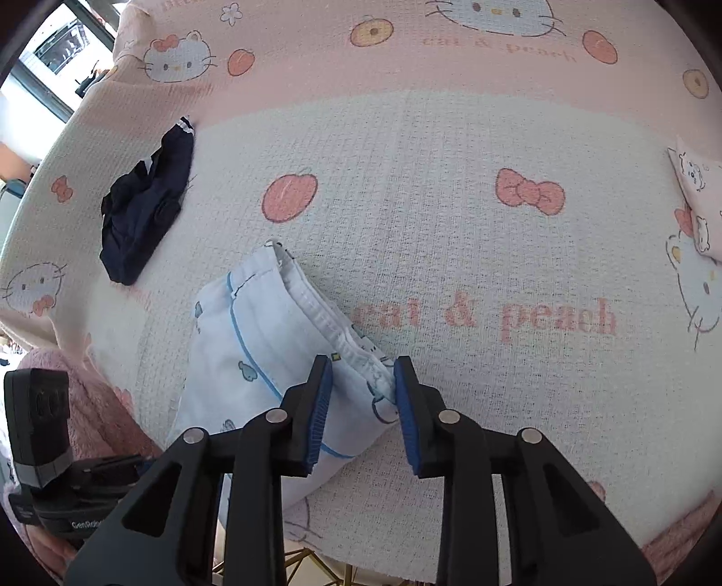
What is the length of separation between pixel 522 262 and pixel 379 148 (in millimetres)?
137

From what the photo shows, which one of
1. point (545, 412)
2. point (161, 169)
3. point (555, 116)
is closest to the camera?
point (545, 412)

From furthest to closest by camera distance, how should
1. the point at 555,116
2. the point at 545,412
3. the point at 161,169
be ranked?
the point at 161,169 > the point at 555,116 > the point at 545,412

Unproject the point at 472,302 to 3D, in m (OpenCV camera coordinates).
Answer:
(0.059, -0.001, 0.139)

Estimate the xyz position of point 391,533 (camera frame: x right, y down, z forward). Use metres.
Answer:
(0.017, 0.126, 0.114)

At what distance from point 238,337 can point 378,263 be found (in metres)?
0.089

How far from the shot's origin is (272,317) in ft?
0.406

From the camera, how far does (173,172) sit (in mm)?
284

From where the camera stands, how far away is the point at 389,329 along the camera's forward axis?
0.490 ft

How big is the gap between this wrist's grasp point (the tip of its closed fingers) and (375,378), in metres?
0.019

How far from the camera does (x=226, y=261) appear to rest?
20.2 cm

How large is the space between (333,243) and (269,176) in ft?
0.356

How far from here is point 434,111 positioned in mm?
192

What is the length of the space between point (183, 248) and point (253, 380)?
7.47 inches

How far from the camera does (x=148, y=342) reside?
21.1cm

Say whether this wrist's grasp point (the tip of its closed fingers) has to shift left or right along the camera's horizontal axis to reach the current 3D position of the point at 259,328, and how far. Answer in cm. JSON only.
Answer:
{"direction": "left", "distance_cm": 4.9}

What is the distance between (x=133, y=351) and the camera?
0.219 meters

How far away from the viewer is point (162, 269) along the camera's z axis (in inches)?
9.30

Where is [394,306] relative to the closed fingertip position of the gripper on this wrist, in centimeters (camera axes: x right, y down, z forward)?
(1.7, -3.5, 2.3)

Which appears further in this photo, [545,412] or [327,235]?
[327,235]

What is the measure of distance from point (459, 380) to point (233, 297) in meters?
0.124

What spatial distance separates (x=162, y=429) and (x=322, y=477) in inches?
6.50

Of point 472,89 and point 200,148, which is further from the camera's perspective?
point 200,148

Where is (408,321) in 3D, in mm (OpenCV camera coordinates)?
(26, 9, 148)

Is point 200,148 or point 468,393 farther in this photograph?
point 200,148

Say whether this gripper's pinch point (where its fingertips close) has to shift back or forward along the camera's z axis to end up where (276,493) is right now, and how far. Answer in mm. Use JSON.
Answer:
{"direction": "back", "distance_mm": 76}

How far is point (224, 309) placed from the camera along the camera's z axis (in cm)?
13.7
